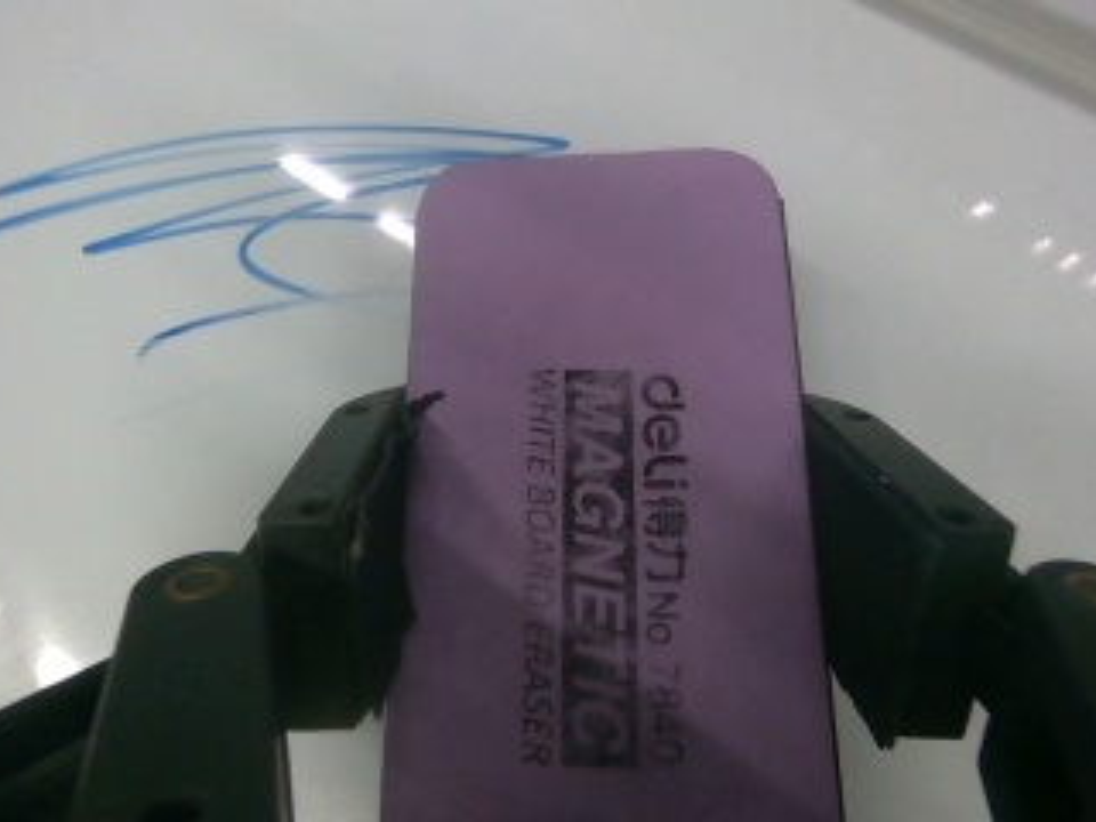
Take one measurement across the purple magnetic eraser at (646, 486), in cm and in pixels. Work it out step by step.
Physical span: about 4.4 cm
Edges: (412, 486), (806, 486)
Span in the image = 806 - 412 = 394 px
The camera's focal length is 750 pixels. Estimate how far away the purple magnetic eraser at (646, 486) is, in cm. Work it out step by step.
Depth = focal length * physical span / span in the image = 750 * 4.4 / 394 = 8.4 cm
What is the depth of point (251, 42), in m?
0.146
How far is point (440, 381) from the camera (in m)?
0.089
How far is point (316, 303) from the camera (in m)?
0.131
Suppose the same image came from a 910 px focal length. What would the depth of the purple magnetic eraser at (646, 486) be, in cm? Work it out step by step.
Depth = focal length * physical span / span in the image = 910 * 4.4 / 394 = 10.2 cm
